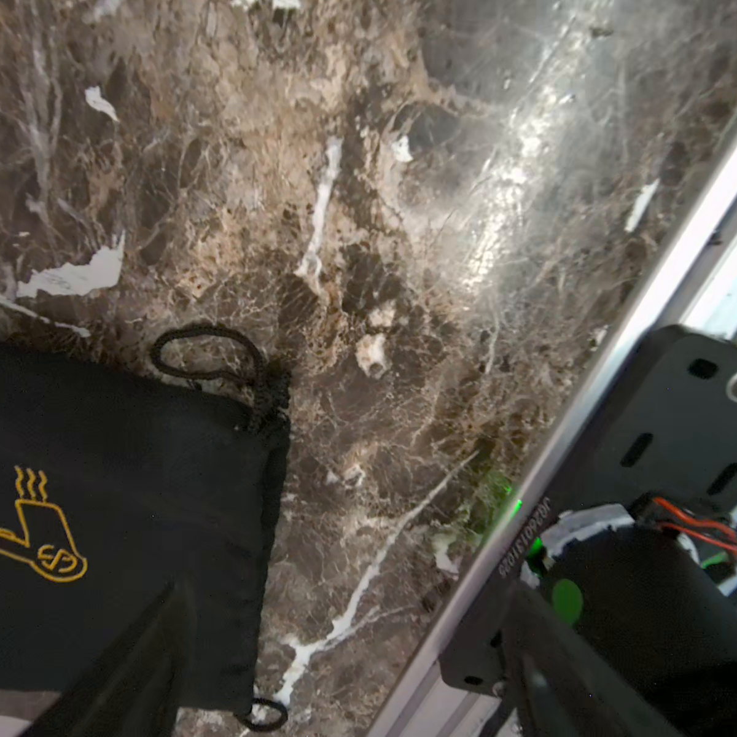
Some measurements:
Taken left-right from the claw, the black pouch at pixel [0, 487] is located 144 mm to the left.
The forward distance from the fingertips along the gripper's pointing direction to the black pouch at pixel [0, 487] is 70 mm.
